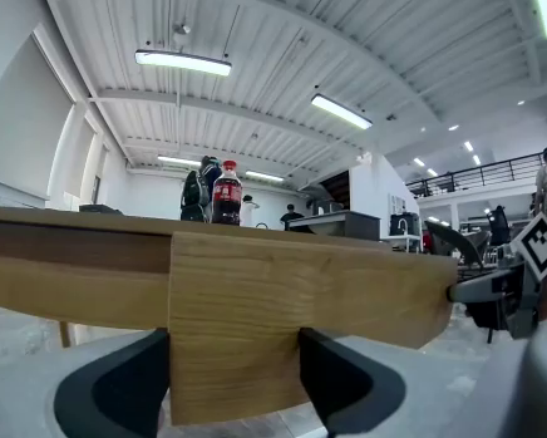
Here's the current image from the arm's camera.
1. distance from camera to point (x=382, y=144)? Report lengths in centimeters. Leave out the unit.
394
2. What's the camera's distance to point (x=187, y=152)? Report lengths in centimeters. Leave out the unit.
436
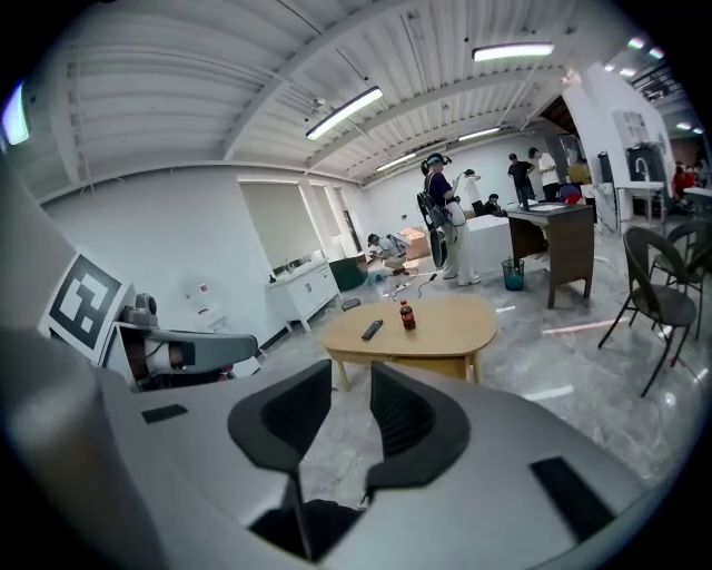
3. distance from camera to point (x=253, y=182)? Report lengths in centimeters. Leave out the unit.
244
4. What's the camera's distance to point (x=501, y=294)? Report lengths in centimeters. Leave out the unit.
138
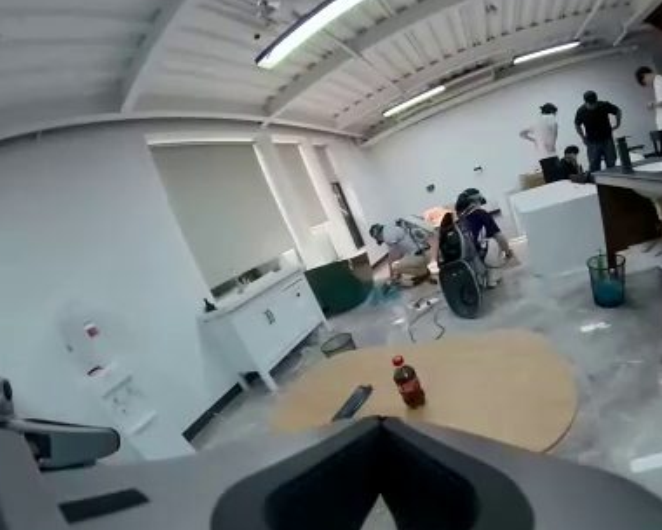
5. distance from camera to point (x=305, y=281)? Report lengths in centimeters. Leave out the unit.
272
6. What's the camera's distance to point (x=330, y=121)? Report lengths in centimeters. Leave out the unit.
464
